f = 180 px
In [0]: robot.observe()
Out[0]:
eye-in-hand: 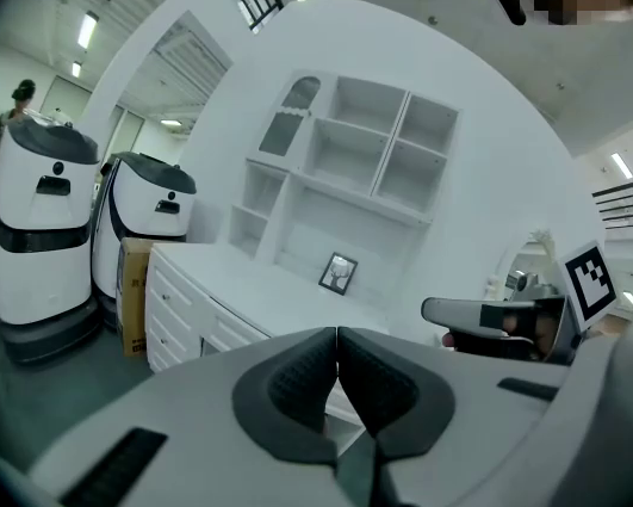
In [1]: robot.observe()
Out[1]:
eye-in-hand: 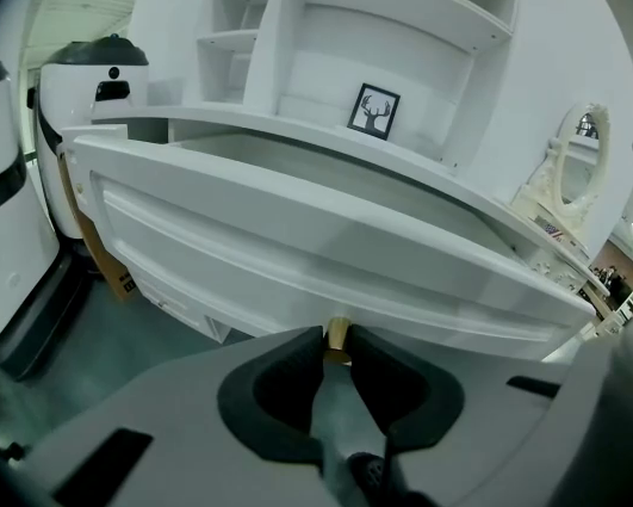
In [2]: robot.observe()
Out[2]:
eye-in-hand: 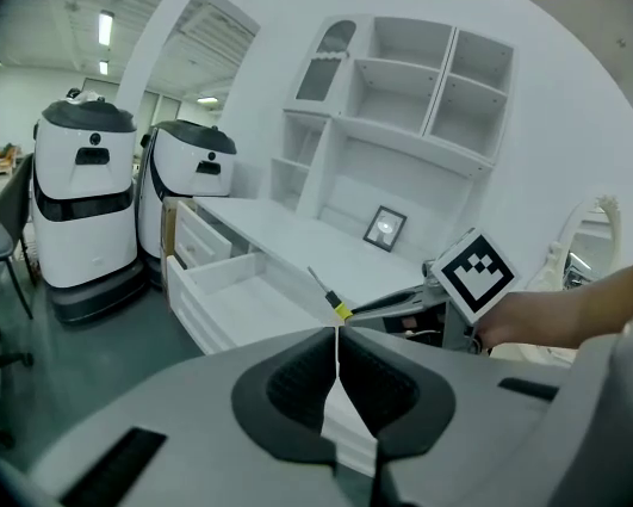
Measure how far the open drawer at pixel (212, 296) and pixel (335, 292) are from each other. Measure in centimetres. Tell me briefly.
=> Somewhere around 31.8 cm.
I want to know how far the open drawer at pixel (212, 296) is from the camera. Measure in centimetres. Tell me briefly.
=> I'd say 44.6 cm.
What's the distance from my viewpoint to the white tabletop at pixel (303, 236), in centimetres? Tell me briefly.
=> Roughly 70.5 cm from the viewpoint.
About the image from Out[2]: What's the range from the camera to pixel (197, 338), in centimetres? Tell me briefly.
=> The depth is 34.3 cm.
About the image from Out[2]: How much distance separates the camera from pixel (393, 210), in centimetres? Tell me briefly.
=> Estimated at 88.2 cm.
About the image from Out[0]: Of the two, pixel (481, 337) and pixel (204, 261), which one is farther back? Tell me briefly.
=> That's pixel (204, 261).
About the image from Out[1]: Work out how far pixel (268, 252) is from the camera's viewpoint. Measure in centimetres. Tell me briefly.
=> Pixel (268, 252) sits about 11.9 cm away.
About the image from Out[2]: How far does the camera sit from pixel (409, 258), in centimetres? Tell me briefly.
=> I'd say 87.8 cm.
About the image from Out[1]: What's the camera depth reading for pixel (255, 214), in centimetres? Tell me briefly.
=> I'd say 10.5 cm.
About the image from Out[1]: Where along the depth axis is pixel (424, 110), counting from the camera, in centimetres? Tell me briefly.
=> Looks like 51.4 cm.
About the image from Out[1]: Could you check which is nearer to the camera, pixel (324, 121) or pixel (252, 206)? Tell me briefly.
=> Pixel (252, 206) sits closer.
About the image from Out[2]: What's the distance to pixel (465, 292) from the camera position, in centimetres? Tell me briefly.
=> 12.8 cm from the camera.
